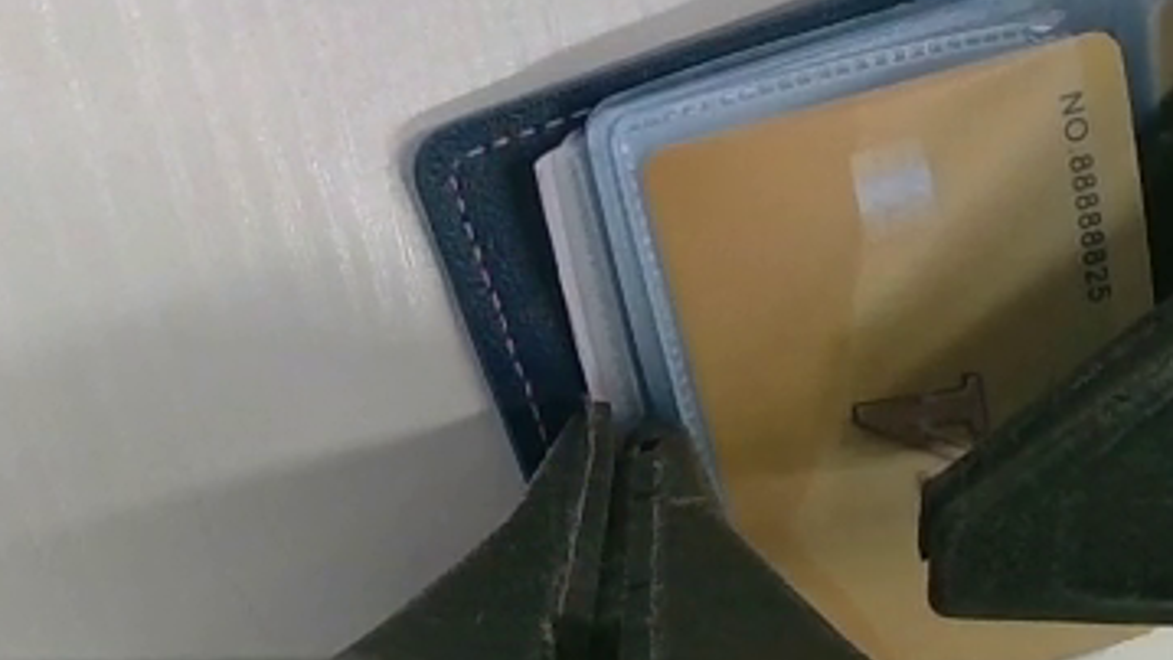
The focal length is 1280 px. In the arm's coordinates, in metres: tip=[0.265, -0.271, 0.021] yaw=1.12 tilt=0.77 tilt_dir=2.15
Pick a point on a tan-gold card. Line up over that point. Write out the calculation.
Tan-gold card: at (896, 259)
Going straight down, the gripper lands at: (619, 433)
Gap right in the image ≈ 0.023 m
Gap up in the image ≈ 0.023 m
Image right, in the arm's axes = (cos(yaw), sin(yaw)) = (cos(1.12), sin(1.12)) = (0.436, 0.900)
Image up, in the arm's axes = (-sin(yaw), cos(yaw)) = (-0.900, 0.436)
Move = gap right × image right + gap up × image up = 0.023 × (0.436, 0.900) + 0.023 × (-0.900, 0.436) = (-0.011, 0.031) m
Target = tip + move = (0.265, -0.271) + (-0.011, 0.031) = (0.254, -0.240) m
Length of the move = √((-0.011)² + 0.031²) = 0.033 m
Lined up to begin with (within 0.02 m)? 0.033 ≥ 0.02, so no
